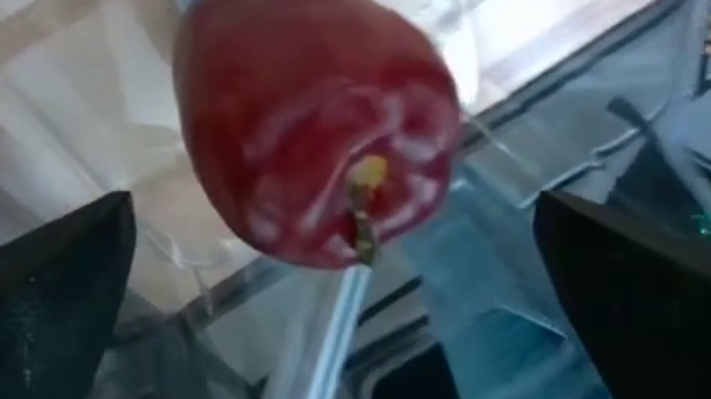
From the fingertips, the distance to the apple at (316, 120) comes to 20 mm.
